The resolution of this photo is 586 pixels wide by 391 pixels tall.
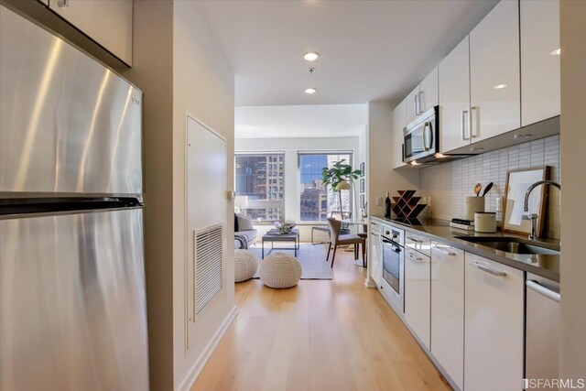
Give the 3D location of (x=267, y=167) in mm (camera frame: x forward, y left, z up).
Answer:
(7098, 650, 733)

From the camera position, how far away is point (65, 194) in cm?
85

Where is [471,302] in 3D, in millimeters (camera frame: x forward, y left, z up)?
(1392, -901, -542)

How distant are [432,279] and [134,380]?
1.76 m

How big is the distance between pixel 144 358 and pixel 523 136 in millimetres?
2390

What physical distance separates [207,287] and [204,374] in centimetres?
55

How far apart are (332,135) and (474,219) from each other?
4.97 metres

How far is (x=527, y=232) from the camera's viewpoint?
5.64 feet

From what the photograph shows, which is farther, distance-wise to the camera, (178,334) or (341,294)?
(341,294)

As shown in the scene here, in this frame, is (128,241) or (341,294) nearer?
(128,241)

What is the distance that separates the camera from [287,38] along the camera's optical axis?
215 centimetres

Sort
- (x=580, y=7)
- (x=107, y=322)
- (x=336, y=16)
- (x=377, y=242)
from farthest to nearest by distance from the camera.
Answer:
(x=377, y=242) → (x=336, y=16) → (x=107, y=322) → (x=580, y=7)

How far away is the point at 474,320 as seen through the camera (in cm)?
136

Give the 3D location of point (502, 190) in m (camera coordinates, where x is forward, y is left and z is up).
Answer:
(2.06, -1.57, 0.04)

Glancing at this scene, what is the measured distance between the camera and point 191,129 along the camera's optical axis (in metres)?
1.75

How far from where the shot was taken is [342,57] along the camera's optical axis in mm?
2461

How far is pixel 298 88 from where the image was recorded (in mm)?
3191

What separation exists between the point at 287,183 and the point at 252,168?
3.26 ft

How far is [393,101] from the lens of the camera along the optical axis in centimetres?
362

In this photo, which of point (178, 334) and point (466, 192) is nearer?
point (178, 334)

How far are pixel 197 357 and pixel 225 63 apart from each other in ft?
7.76

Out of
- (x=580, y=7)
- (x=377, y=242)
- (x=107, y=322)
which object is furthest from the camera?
(x=377, y=242)

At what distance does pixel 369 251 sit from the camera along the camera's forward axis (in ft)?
11.9
